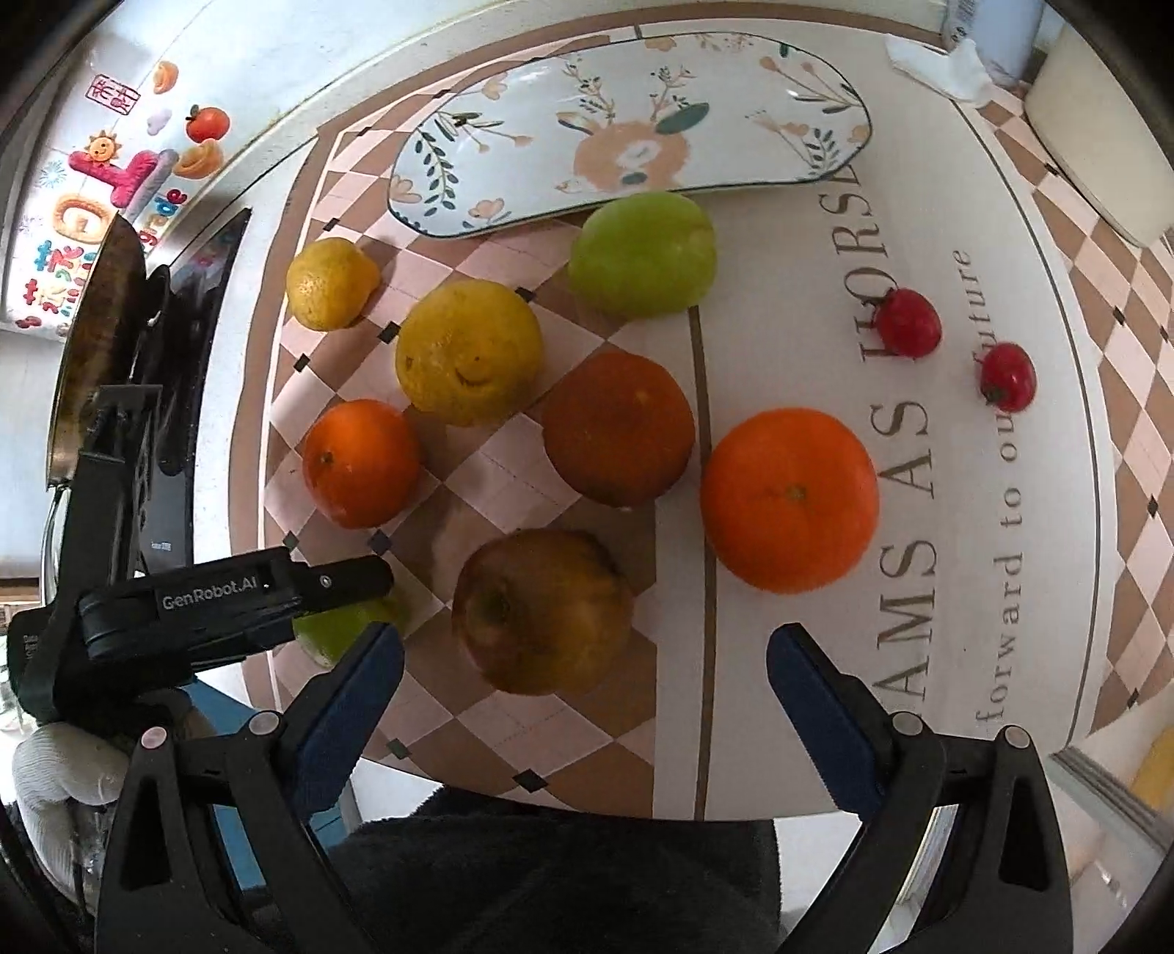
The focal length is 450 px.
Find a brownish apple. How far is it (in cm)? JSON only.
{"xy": [540, 610], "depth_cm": 14.2}
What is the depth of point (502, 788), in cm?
19.8
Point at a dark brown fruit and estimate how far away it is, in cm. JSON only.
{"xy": [621, 430], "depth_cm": 13.9}
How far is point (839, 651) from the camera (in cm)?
15.9
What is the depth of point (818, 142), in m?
0.155
